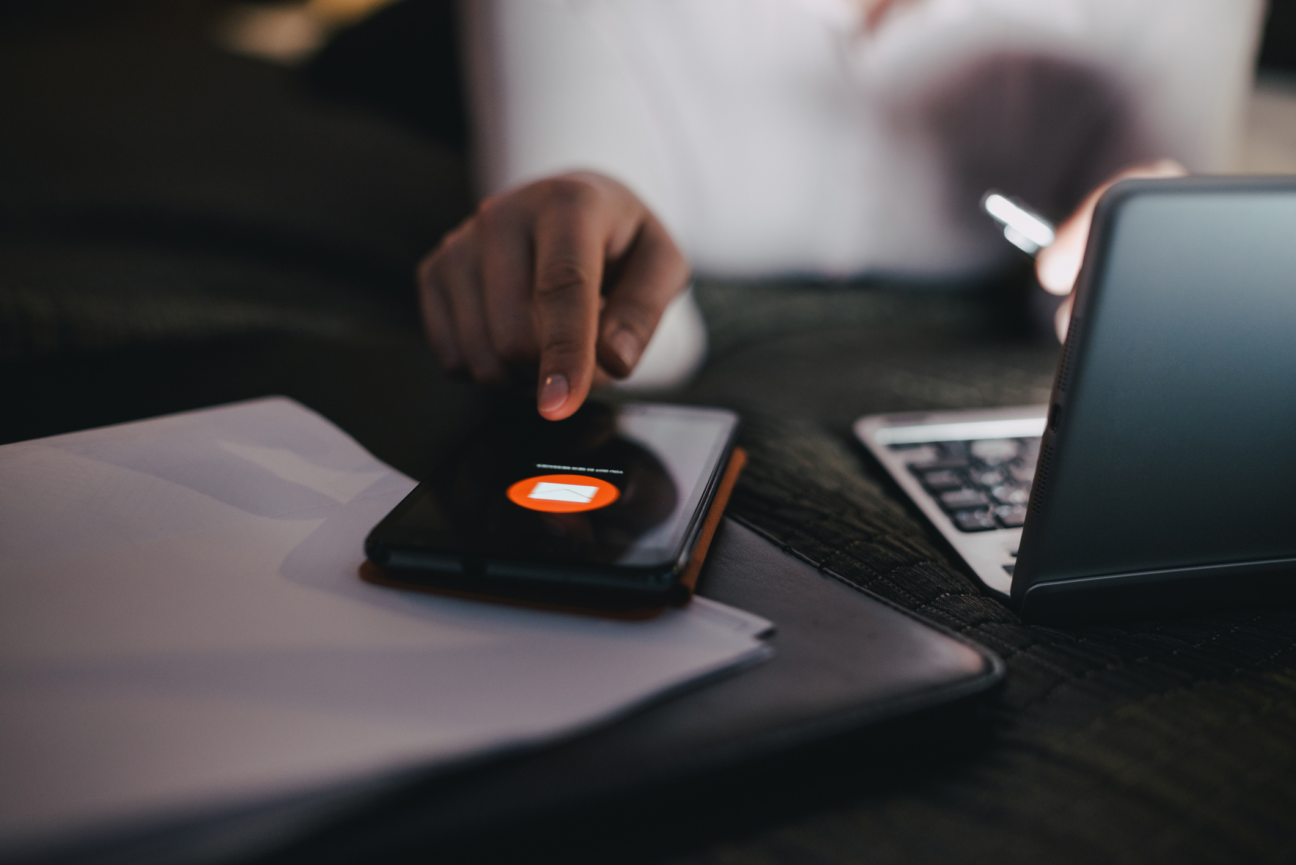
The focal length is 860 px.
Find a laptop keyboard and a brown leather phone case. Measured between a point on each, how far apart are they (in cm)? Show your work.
Laptop keyboard: at (977, 479), depth: about 26.5 cm
Brown leather phone case: at (575, 596), depth: about 19.4 cm
Offset in the image plane: about 11.9 cm
Depth offset = 26.5 - 19.4 = 7.1 cm
Total distance = sqrt(offset in the image plane^2 + depth offset^2) = sqrt(11.9^2 + 7.1^2) = 13.9 cm
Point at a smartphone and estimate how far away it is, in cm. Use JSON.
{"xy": [564, 502], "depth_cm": 21.9}
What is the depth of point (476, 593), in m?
0.195
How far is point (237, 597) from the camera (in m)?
0.193
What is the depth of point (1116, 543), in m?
0.206
